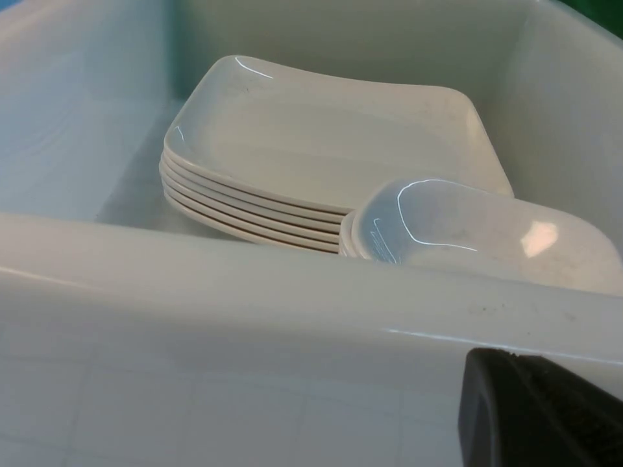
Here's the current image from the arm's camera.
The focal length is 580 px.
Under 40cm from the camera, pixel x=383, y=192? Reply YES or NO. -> YES
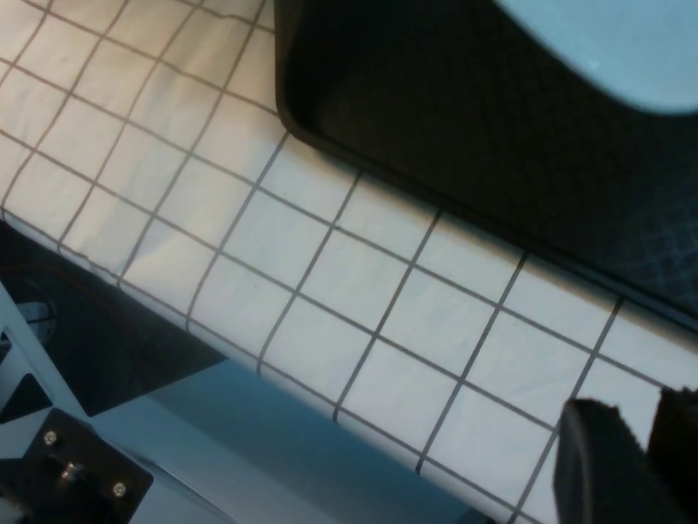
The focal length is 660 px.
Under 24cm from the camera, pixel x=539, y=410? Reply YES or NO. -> NO
